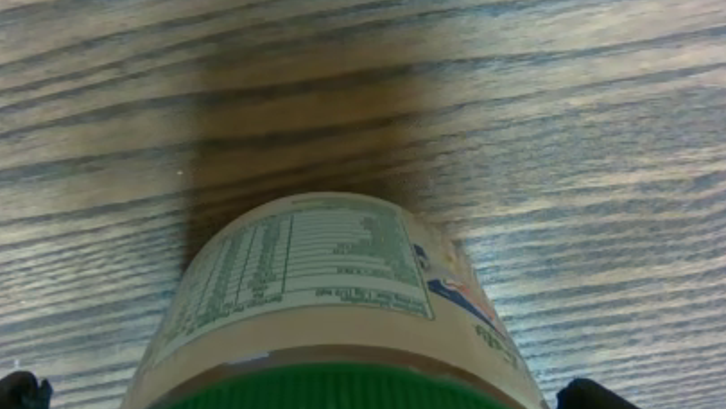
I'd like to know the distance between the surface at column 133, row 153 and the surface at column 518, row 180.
3.2 inches

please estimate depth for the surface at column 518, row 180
4.9 inches

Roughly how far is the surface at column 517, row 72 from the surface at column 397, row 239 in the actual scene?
1.7 inches

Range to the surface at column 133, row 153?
4.6 inches

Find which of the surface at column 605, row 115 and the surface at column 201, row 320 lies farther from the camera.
the surface at column 605, row 115

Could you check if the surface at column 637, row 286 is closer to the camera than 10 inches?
yep

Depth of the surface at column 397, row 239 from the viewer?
3.9 inches

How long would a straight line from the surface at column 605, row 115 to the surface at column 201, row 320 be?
3.5 inches

